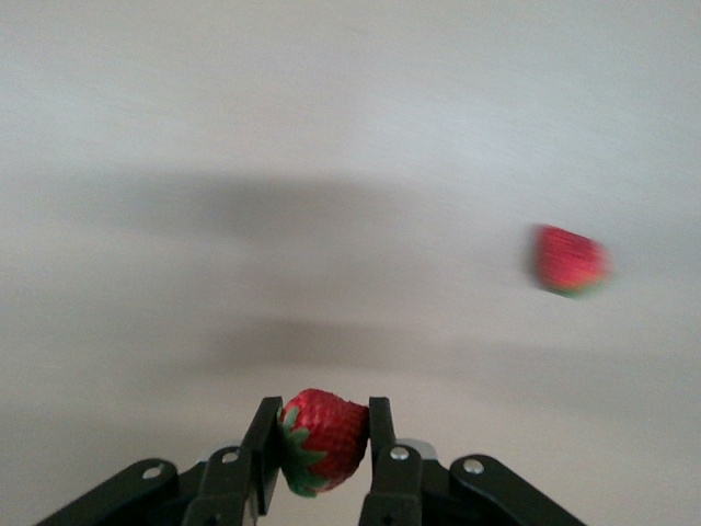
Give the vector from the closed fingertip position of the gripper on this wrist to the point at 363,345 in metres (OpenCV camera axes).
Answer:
(0.017, -0.011, 0.089)

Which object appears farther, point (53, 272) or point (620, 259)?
point (53, 272)

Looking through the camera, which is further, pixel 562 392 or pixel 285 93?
pixel 562 392

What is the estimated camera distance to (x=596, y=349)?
0.795ft

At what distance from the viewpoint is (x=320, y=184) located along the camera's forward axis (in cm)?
23.5

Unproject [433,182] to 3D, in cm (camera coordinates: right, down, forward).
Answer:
(4.3, -4.5, 23.0)

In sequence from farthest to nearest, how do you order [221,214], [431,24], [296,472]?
[221,214]
[431,24]
[296,472]

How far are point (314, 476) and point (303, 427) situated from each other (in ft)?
0.051

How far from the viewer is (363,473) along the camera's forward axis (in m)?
0.269

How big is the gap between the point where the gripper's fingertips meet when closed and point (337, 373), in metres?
0.094

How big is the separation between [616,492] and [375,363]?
0.561ft

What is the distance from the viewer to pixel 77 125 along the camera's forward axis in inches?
9.36

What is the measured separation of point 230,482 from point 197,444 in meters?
0.197

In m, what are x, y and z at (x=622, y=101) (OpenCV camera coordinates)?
(0.137, -0.083, 0.214)

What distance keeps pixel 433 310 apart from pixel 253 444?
144 millimetres

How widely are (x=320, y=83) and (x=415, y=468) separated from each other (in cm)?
19.0

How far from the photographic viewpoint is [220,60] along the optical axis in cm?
22.5

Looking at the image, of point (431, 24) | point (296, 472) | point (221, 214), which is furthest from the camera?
point (221, 214)

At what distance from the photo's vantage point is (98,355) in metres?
0.268

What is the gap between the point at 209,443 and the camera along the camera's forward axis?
0.901ft

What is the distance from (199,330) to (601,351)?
238 mm

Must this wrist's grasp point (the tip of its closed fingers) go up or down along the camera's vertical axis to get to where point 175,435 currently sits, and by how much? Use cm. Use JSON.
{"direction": "down", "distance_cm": 5.2}

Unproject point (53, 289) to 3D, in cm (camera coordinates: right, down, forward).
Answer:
(-18.6, 1.6, 26.0)

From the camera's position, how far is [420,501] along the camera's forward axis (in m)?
0.091

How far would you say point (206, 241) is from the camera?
247mm

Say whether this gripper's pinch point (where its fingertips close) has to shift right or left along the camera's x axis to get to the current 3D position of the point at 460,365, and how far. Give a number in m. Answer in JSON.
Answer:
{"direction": "right", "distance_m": 0.074}

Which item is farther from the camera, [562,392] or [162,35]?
[562,392]
